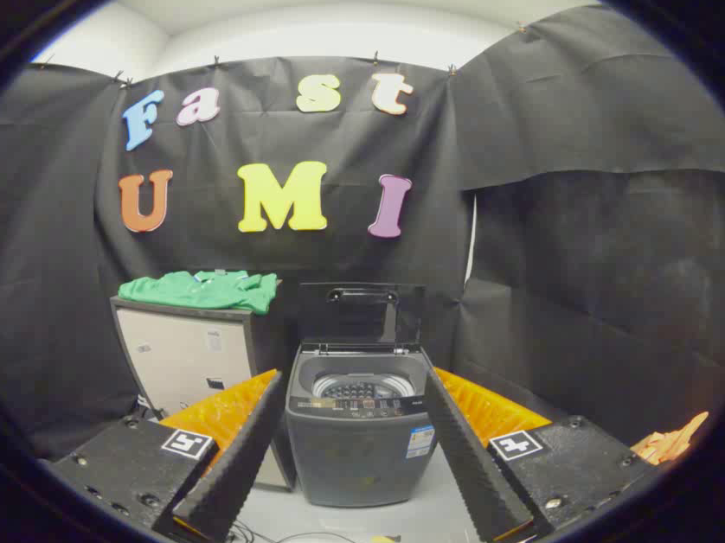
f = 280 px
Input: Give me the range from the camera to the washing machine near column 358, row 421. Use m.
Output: 0.503 meters
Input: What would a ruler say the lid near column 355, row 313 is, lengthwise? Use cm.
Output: 35.3 centimeters
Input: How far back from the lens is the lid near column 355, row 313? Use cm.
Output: 78.9 centimeters
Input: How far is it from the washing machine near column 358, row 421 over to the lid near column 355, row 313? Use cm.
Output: 36.2 centimeters
